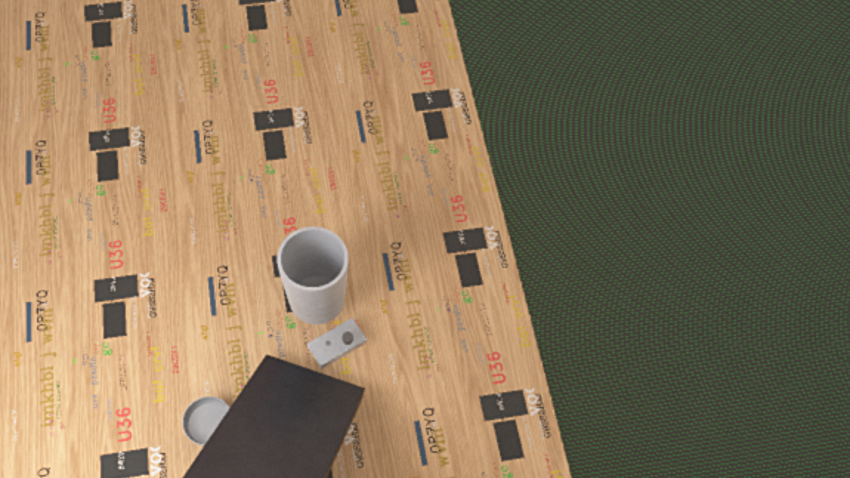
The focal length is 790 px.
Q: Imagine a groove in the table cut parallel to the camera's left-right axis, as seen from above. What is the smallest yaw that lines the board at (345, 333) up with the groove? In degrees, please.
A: 34°.
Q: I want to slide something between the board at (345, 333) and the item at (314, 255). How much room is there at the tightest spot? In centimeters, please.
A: 1.6 cm.
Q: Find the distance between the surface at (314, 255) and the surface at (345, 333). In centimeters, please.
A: 11.5 cm.
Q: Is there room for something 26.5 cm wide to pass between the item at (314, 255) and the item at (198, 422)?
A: No.
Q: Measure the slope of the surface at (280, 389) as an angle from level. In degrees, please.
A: 35°.
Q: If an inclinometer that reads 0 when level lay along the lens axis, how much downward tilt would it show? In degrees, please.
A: 62°.
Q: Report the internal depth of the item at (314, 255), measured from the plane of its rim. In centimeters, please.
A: 12.7 cm.
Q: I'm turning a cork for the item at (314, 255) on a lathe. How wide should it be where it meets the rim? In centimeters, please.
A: 8.1 cm.
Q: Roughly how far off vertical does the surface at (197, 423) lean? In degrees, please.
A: 89°.
